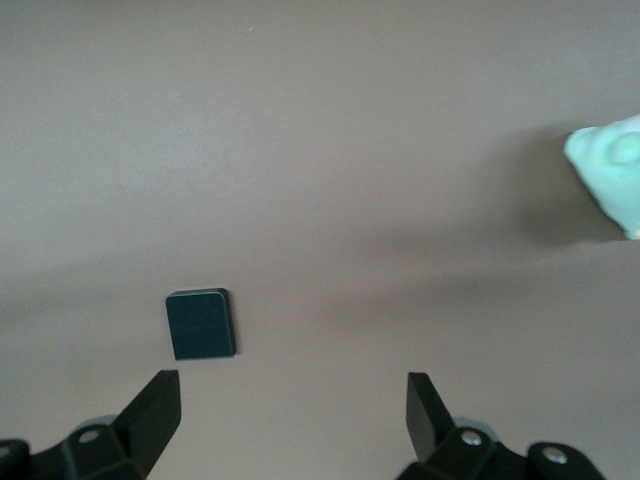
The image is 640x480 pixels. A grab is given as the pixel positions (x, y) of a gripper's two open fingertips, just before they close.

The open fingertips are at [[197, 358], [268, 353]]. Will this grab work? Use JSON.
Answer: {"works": false, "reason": "finger_hits_object"}

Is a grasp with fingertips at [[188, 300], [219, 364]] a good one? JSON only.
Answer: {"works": false, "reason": "finger_hits_object"}

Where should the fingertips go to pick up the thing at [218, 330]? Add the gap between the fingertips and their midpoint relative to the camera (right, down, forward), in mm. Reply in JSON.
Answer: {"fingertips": [[167, 325], [238, 320]], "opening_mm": 90, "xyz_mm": [-145, 99, 468]}

